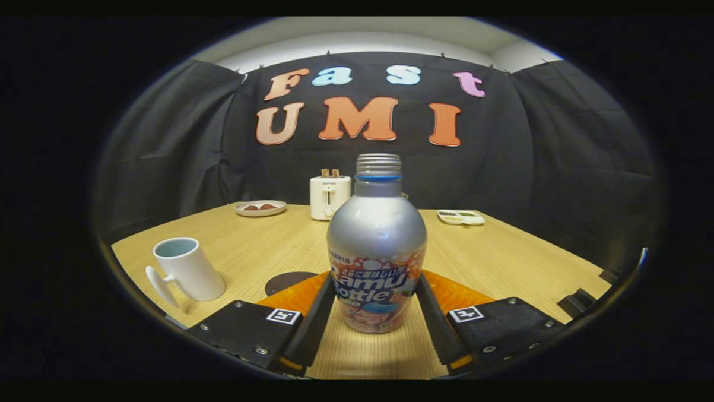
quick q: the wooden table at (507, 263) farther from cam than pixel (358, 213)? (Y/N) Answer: Y
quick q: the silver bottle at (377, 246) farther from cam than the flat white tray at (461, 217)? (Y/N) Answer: N
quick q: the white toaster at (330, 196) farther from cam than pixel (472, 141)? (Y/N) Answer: N
